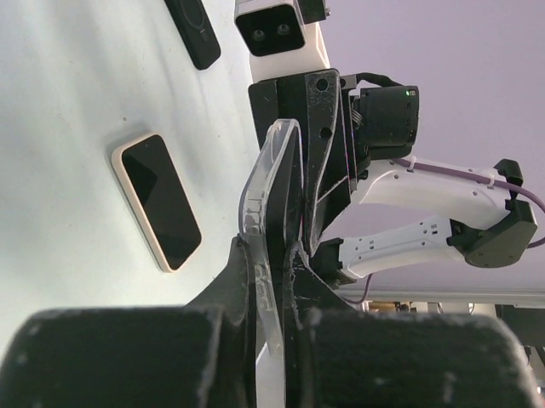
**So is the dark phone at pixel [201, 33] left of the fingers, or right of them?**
Left, that's it.

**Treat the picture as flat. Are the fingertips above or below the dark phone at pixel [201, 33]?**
In the picture, the fingertips are below the dark phone at pixel [201, 33].

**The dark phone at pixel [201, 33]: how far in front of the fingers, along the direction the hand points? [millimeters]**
Roughly 403 millimeters ahead of the tips.

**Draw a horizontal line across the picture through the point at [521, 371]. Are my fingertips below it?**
No.

